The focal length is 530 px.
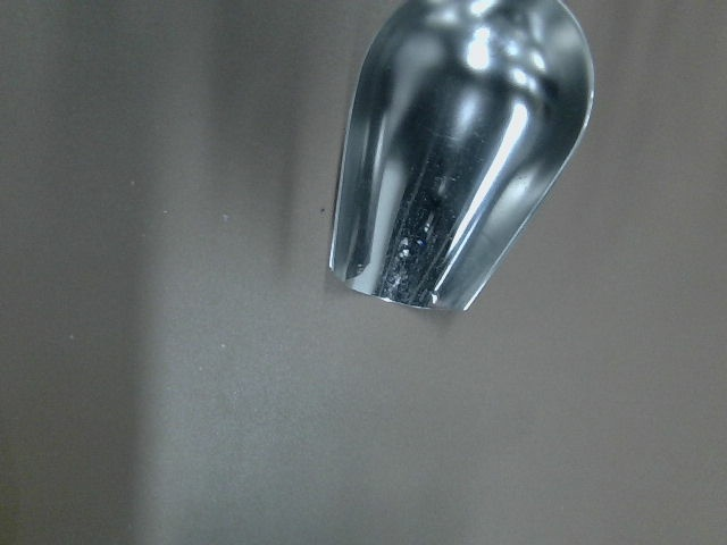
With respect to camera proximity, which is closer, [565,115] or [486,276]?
[565,115]

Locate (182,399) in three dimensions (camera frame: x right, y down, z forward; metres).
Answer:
(-0.092, 0.065, 0.266)

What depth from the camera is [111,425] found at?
0.865ft

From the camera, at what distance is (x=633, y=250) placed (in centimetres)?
28.0

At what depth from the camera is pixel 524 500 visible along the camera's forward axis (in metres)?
0.307

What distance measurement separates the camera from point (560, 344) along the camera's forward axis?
28.7 cm

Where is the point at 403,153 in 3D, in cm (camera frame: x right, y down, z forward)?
(1.7, -5.2, 23.3)

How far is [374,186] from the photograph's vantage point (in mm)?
238

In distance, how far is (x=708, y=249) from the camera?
0.286m

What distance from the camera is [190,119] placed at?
0.237m

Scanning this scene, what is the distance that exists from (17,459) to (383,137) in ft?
0.783

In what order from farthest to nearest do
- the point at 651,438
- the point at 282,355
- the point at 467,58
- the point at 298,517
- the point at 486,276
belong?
the point at 651,438 → the point at 298,517 → the point at 282,355 → the point at 486,276 → the point at 467,58

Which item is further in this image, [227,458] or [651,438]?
[651,438]

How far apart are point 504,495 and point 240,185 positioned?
0.748 feet

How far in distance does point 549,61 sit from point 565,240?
9.7cm

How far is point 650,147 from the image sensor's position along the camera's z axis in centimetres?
26.8

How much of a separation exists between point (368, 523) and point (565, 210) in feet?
0.666

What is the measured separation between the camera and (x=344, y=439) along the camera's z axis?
28.3cm

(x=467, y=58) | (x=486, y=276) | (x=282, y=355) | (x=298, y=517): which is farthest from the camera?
(x=298, y=517)

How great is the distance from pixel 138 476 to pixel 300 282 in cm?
13.3

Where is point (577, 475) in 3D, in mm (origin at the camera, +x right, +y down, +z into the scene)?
(125, 120, 308)

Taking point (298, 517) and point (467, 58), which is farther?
point (298, 517)

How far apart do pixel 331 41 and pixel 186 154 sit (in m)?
0.083
